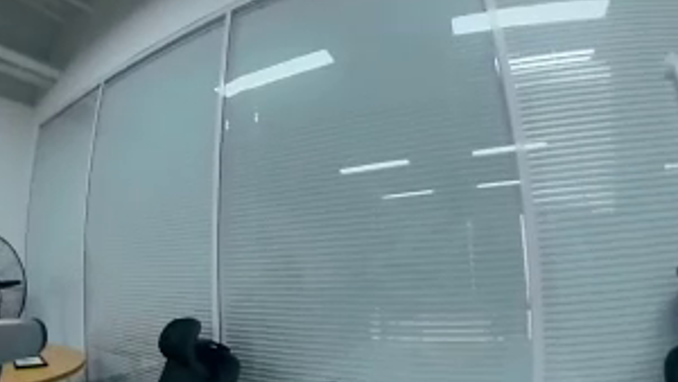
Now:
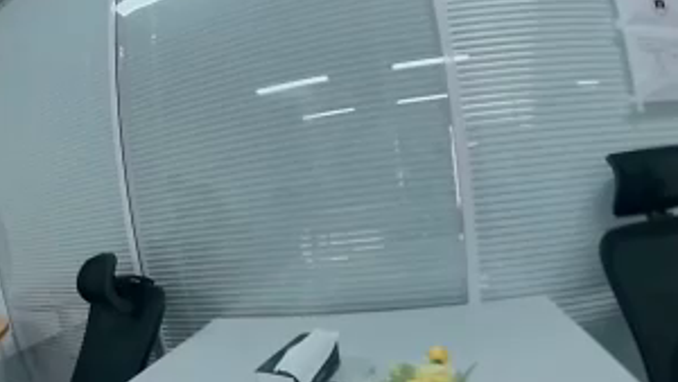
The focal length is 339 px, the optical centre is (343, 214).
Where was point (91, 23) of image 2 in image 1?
[198, 103]
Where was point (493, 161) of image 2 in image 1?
[564, 264]
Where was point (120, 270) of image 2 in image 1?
[202, 334]
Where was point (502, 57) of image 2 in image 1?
[576, 161]
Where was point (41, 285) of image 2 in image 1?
[123, 331]
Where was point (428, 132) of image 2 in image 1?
[501, 222]
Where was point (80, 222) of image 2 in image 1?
[168, 278]
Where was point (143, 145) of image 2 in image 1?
[235, 218]
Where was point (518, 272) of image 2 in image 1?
[582, 375]
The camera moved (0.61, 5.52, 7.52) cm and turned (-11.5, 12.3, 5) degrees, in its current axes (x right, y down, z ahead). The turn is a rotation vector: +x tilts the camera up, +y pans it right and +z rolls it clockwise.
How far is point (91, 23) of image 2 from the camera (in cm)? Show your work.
Match in image 1: (198, 103)
Lens distortion: too large to triangulate
Depth by eye: about 104.6 cm
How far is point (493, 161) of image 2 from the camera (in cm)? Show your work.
Match in image 1: (564, 264)
Lens distortion: too large to triangulate
Depth by eye: about 87.2 cm
